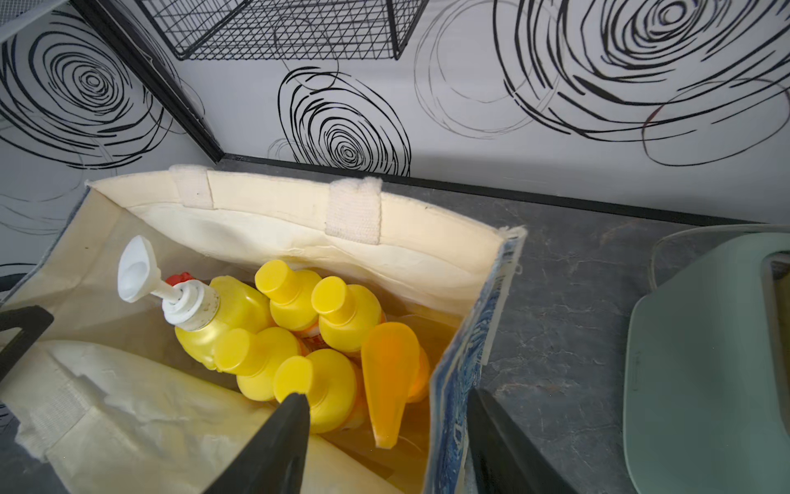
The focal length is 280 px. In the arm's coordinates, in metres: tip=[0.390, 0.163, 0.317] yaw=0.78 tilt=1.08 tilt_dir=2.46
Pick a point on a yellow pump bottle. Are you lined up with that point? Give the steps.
Yellow pump bottle: pixel (231, 307)
Spot straight below the gripper: (407, 416)
Offset right in the picture ≈ -0.155 m
Offset up in the picture ≈ 0.080 m
Picture right, in the arm's axes = (cos(yaw), sin(yaw)) = (cos(0.78), sin(0.78)) = (0.711, 0.703)
Picture up, in the arm's axes = (-sin(yaw), cos(yaw)) = (-0.703, 0.711)
Move = offset right * picture right + offset up * picture up = -0.155 * (0.711, 0.703) + 0.080 * (-0.703, 0.711) = (-0.166, -0.052) m
Target = tip + move = (0.390, 0.163) + (-0.166, -0.052) = (0.224, 0.111) m
Length of the move = sqrt((-0.166)^2 + (-0.052)^2) = 0.174 m
Lined up (within 0.02 m)? 0.174 >= 0.02, so no
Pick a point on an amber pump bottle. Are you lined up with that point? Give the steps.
Amber pump bottle: pixel (389, 371)
Spot straight below the gripper: (407, 416)
Offset right in the picture ≈ -0.008 m
Offset up in the picture ≈ 0.019 m
Picture right, in the arm's axes = (cos(yaw), sin(yaw)) = (cos(0.78), sin(0.78)) = (0.711, 0.703)
Picture up, in the arm's axes = (-sin(yaw), cos(yaw)) = (-0.703, 0.711)
Move = offset right * picture right + offset up * picture up = -0.008 * (0.711, 0.703) + 0.019 * (-0.703, 0.711) = (-0.019, 0.008) m
Target = tip + move = (0.390, 0.163) + (-0.019, 0.008) = (0.371, 0.171) m
Length of the move = sqrt((-0.019)^2 + 0.008^2) = 0.021 m
Lined up (within 0.02 m)? 0.021 >= 0.02, so no
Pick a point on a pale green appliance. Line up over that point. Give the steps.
Pale green appliance: pixel (704, 363)
Spot straight below the gripper: (407, 416)
Offset right in the picture ≈ 0.222 m
Offset up in the picture ≈ 0.042 m
Picture right, in the arm's axes = (cos(yaw), sin(yaw)) = (cos(0.78), sin(0.78)) = (0.711, 0.703)
Picture up, in the arm's axes = (-sin(yaw), cos(yaw)) = (-0.703, 0.711)
Move = offset right * picture right + offset up * picture up = 0.222 * (0.711, 0.703) + 0.042 * (-0.703, 0.711) = (0.128, 0.186) m
Target = tip + move = (0.390, 0.163) + (0.128, 0.186) = (0.518, 0.349) m
Length of the move = sqrt(0.128^2 + 0.186^2) = 0.226 m
Lined up already (within 0.02 m)? 0.226 >= 0.02, so no
